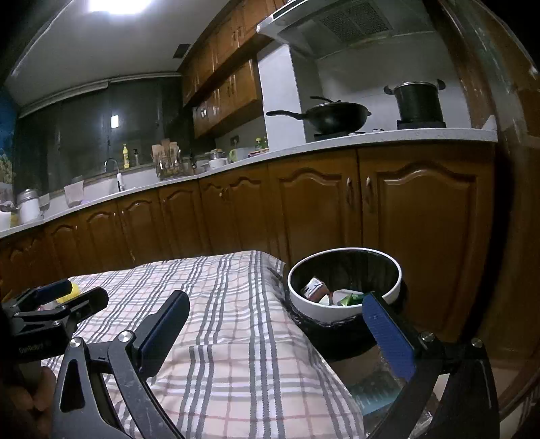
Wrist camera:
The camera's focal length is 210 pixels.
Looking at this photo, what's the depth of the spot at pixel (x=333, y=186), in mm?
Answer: 704
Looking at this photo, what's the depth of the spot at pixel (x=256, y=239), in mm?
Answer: 1184
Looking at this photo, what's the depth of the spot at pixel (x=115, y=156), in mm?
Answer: 1565
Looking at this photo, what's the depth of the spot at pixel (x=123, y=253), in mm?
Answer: 1258
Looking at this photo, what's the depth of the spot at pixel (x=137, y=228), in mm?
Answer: 1320
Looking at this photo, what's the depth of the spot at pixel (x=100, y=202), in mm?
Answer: 1104
